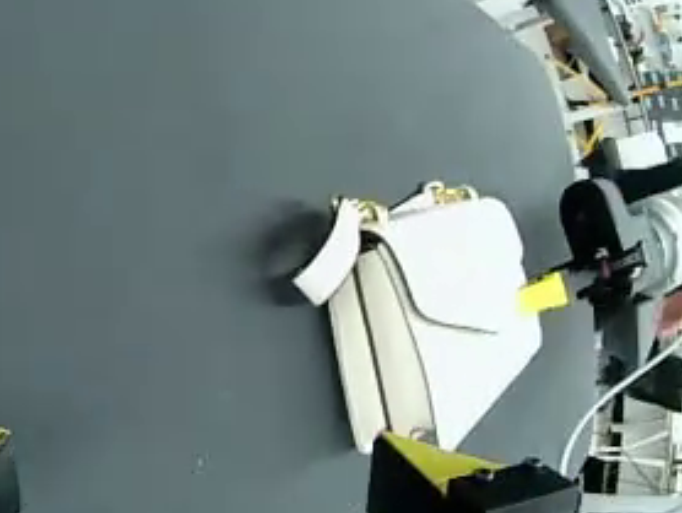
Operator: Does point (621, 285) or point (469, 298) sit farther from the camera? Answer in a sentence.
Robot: Comparing point (469, 298) and point (621, 285), the more distant object is point (621, 285).
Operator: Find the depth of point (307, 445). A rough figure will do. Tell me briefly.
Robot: The scene depth at point (307, 445) is 29 cm.
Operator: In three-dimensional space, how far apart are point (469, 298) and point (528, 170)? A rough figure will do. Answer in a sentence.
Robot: The actual distance between point (469, 298) and point (528, 170) is close to 37 cm.
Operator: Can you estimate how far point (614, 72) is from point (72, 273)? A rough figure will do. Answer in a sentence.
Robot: In the real scene, point (72, 273) and point (614, 72) are separated by 251 cm, point to point.
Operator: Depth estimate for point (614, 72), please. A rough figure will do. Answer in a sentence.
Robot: The estimated depth of point (614, 72) from the camera is 207 cm.
